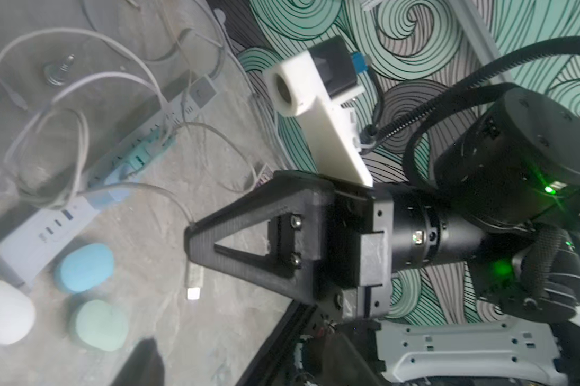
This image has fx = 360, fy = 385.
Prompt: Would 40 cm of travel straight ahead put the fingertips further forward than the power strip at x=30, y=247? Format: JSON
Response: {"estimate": true}

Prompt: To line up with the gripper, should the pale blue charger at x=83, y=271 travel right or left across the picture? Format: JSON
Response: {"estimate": "right"}

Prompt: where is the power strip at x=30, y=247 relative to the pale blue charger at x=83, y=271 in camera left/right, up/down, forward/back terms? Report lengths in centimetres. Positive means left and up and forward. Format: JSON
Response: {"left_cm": 3.6, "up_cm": 3.2, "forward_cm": -3.3}

